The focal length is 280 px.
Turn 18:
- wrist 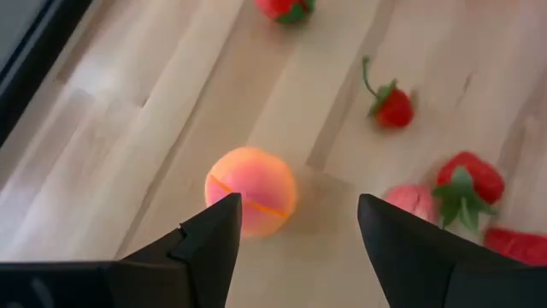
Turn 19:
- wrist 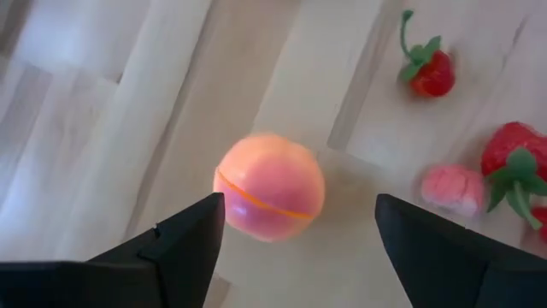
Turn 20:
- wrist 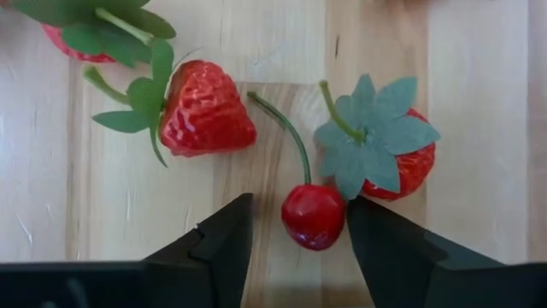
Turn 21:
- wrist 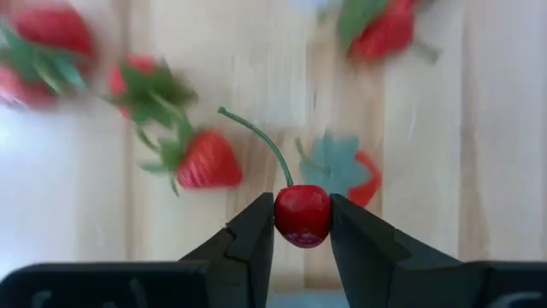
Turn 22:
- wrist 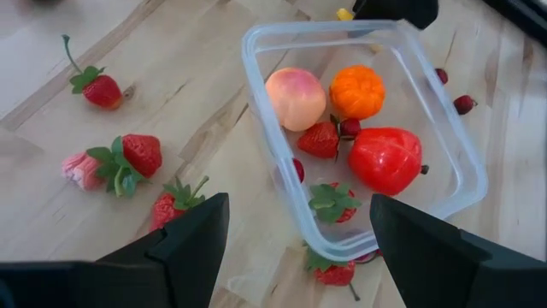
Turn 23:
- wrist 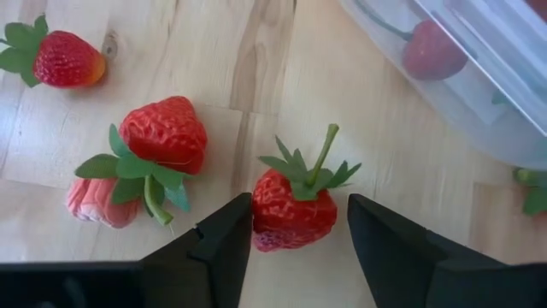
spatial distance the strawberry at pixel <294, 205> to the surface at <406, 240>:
0.04 m
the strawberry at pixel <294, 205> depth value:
0.10 m
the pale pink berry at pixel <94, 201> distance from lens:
0.10 m
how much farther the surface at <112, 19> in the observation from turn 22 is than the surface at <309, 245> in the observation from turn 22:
0.08 m
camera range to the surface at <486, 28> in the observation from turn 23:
0.06 m
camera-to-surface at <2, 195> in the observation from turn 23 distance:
0.12 m
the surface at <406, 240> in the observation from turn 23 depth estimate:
0.07 m
